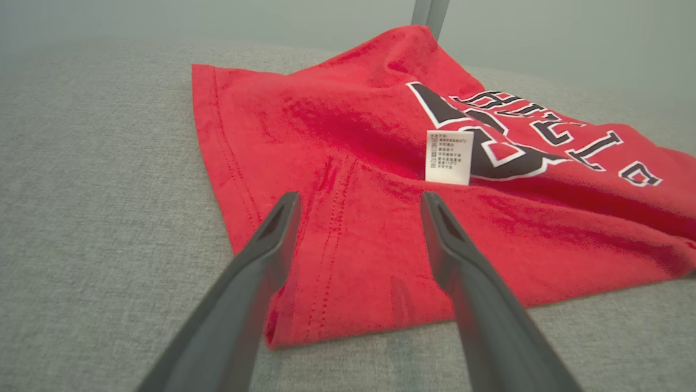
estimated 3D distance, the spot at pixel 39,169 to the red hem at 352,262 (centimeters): 19
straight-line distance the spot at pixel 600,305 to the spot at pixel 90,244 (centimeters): 26
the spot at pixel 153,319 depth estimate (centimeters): 12
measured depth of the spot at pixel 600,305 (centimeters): 15
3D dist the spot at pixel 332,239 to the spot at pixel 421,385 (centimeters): 7
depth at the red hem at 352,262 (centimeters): 15
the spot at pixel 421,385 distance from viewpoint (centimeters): 12
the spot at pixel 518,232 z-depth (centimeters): 16
